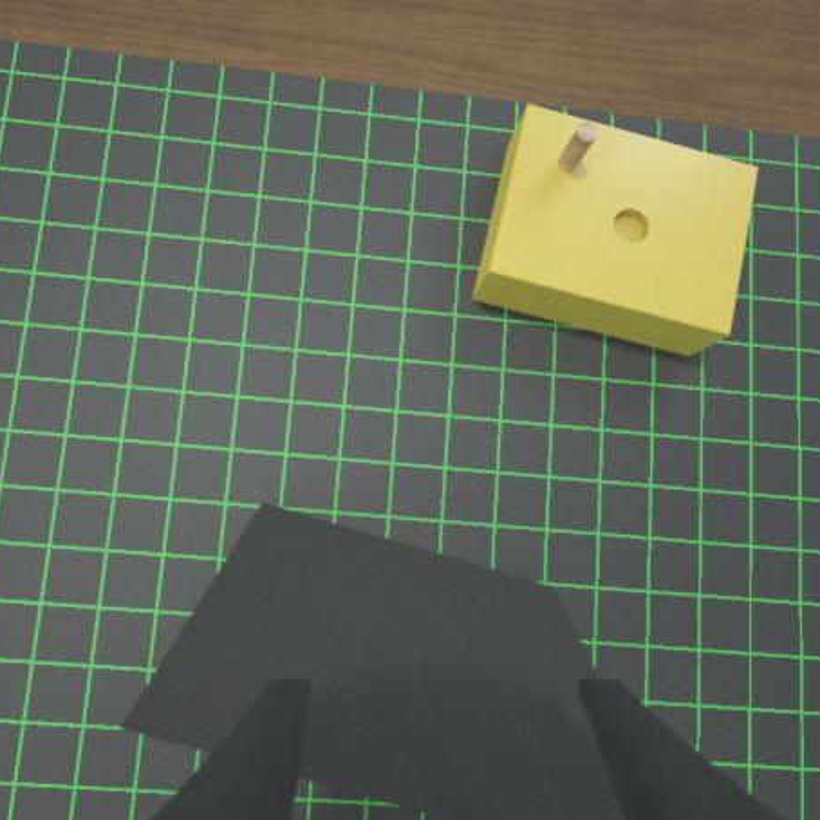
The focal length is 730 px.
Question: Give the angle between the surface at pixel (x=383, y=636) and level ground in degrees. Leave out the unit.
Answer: 69

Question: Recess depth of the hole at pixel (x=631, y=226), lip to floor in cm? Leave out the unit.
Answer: 0.5

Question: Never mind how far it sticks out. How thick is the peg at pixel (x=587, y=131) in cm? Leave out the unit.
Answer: 0.7

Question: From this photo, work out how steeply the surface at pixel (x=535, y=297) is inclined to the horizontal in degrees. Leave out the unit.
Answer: 90

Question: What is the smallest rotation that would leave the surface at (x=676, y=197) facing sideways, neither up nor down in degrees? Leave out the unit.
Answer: 90

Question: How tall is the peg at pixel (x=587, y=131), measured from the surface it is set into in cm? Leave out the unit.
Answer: 2.1

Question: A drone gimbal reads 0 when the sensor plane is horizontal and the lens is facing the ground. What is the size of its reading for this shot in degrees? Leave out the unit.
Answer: 12

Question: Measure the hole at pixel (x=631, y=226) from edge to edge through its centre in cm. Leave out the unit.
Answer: 1.3

